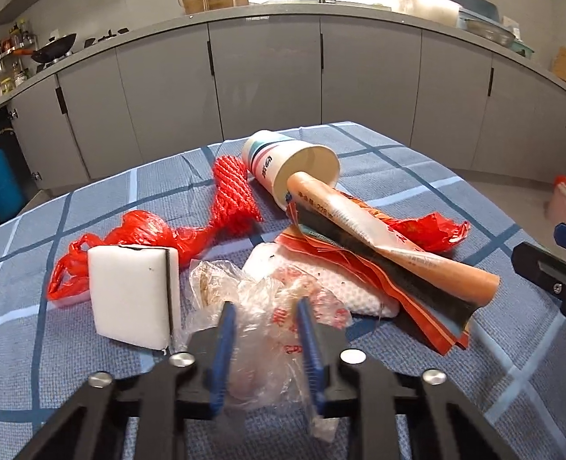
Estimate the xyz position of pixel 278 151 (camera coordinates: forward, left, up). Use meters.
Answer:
(0.232, 0.003, 0.068)

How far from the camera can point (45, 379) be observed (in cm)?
11.9

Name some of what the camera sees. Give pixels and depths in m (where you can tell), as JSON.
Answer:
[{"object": "blue checked table", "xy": [423, 178], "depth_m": 0.300}, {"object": "clear plastic bag", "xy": [267, 303]}]

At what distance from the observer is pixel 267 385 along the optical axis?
0.12 metres

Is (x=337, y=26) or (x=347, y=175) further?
(x=337, y=26)

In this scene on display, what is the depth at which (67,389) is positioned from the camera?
0.384 feet

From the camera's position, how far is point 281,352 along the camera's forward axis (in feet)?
0.39

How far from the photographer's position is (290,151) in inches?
8.67

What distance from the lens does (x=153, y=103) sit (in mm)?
1011

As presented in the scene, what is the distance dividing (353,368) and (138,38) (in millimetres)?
1253

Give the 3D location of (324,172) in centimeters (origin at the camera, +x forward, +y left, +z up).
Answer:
(24.8, -3.8, 5.3)

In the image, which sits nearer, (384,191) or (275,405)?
(275,405)

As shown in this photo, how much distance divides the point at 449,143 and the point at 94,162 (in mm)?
1796

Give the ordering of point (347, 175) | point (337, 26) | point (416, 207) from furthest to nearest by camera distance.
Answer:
point (337, 26) → point (347, 175) → point (416, 207)

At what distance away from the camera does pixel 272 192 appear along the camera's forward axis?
23.1cm

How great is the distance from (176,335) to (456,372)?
0.569 feet

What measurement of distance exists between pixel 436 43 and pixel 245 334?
49.71 inches

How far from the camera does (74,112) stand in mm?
979
